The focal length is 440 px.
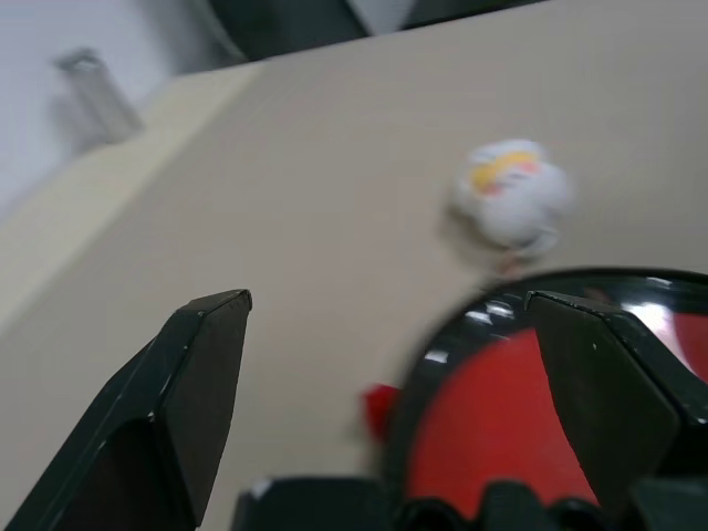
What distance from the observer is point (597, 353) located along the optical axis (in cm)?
7.6

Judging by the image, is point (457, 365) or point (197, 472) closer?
point (197, 472)

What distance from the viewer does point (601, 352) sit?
0.075 metres

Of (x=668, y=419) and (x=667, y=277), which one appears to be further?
(x=667, y=277)

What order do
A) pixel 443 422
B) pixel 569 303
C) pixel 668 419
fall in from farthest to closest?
pixel 443 422 → pixel 569 303 → pixel 668 419

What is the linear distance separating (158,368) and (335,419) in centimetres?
15.4

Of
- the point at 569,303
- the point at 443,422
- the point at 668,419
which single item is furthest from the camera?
the point at 443,422

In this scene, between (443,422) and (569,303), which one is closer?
(569,303)

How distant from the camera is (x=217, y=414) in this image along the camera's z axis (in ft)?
0.254

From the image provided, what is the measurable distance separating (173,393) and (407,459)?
0.131m

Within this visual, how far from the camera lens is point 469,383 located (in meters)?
0.189

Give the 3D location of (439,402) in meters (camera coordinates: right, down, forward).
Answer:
(0.034, 0.058, 0.185)

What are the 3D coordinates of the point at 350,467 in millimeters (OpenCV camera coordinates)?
(-5, 88, 189)

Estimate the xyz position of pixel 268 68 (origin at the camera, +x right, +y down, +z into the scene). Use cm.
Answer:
(-15.4, -33.1, 72.3)

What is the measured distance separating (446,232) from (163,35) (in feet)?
2.682

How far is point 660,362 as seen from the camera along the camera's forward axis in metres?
0.066

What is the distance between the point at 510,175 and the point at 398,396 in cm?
14.0

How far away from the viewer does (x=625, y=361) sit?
0.227 feet

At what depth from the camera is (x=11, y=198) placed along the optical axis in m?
0.552

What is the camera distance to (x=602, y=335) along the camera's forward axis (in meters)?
0.075

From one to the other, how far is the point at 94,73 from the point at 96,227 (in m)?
0.282

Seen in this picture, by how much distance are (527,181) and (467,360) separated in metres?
0.110

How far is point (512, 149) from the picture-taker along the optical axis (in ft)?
0.854
